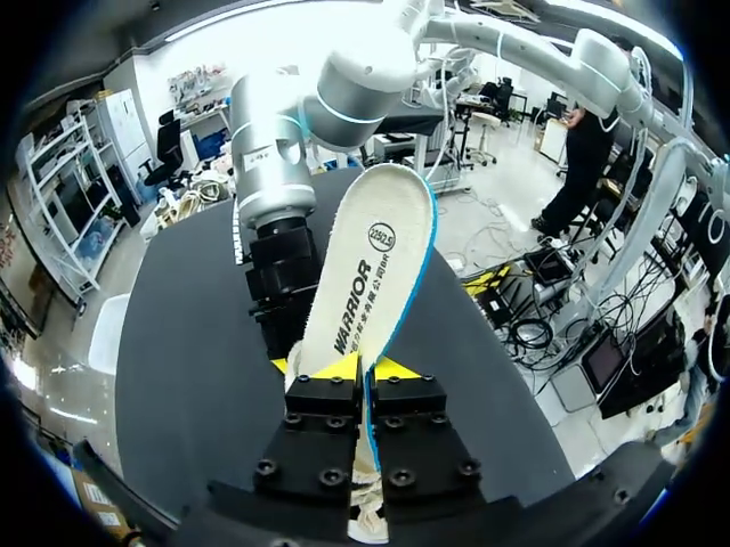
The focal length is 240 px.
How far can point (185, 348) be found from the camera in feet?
0.98

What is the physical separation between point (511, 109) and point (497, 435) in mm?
5697

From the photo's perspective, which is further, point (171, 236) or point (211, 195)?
point (211, 195)

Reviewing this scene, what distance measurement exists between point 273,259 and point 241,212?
67mm

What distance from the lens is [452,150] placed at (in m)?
1.67

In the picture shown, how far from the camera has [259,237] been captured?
26.0cm

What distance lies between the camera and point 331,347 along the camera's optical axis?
14.1 cm

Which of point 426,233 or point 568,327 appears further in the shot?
point 568,327

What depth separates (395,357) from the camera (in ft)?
0.98

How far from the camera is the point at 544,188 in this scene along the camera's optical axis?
2081 millimetres

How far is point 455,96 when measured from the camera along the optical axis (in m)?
1.34

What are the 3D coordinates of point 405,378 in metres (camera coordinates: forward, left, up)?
(0.094, -0.016, -0.047)

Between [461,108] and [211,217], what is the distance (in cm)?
220.3

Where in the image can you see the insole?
[371,256]

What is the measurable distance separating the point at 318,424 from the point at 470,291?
48.96 inches

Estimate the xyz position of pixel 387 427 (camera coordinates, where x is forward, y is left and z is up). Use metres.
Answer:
(0.070, -0.007, -0.055)

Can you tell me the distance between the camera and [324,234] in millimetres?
456

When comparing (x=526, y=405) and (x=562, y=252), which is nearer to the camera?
(x=526, y=405)
